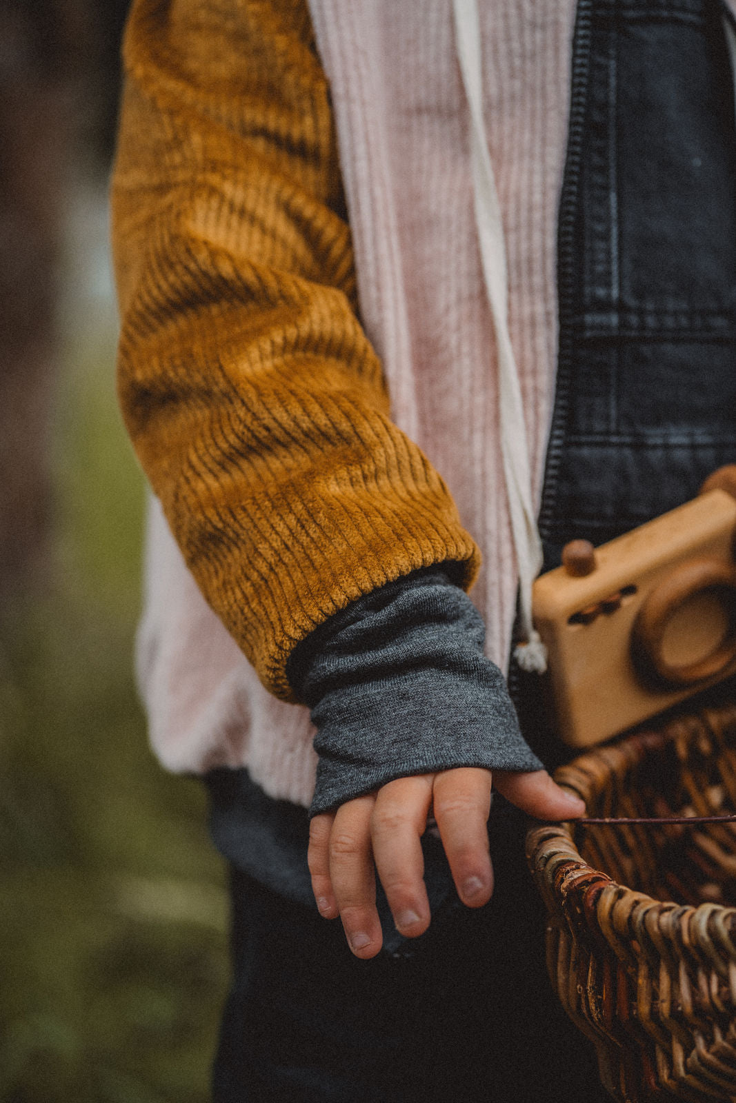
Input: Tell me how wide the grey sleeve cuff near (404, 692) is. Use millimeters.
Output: My estimate is 63 mm.
